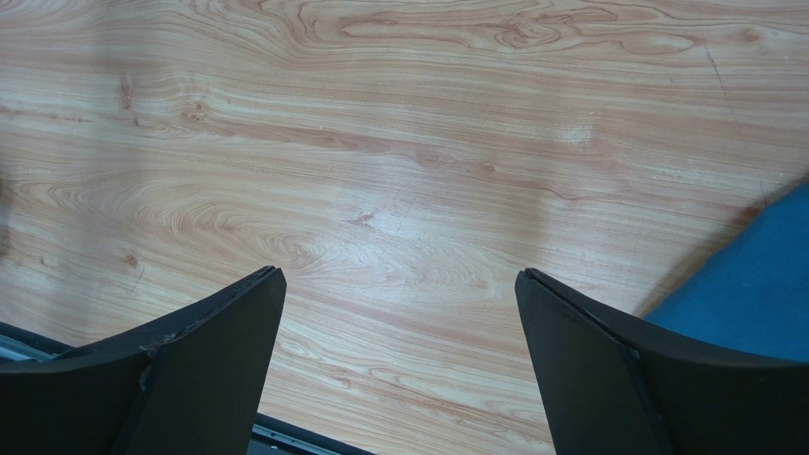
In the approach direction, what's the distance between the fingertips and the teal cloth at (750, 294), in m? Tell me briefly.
Looks like 0.040 meters.
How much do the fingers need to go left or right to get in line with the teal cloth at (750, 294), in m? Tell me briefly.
Approximately 0.210 meters to the right.
